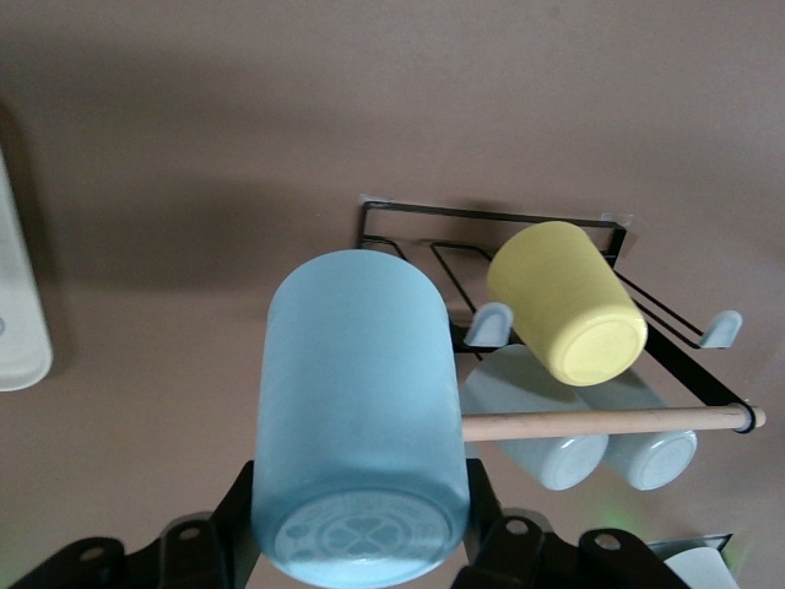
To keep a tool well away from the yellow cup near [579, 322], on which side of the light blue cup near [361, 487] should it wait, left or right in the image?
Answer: left
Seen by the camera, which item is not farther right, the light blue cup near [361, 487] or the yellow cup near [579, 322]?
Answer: the light blue cup
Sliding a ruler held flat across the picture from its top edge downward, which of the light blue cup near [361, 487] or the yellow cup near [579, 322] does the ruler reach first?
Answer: the yellow cup
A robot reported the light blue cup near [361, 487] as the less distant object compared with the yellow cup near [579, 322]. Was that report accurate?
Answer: yes
